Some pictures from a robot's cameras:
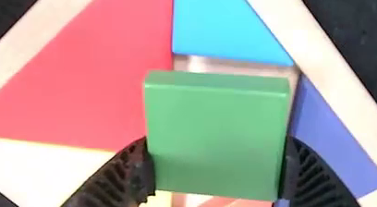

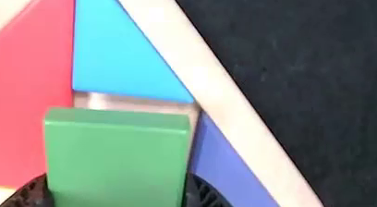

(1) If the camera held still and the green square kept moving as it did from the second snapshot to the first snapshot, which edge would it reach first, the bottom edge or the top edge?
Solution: the top edge
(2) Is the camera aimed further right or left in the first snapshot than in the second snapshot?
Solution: left
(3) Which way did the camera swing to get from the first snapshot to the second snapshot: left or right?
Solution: right
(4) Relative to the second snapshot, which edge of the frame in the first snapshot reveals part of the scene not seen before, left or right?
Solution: left
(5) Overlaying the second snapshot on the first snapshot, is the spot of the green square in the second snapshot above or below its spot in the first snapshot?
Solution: below
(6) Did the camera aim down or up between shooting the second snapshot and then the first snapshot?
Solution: down
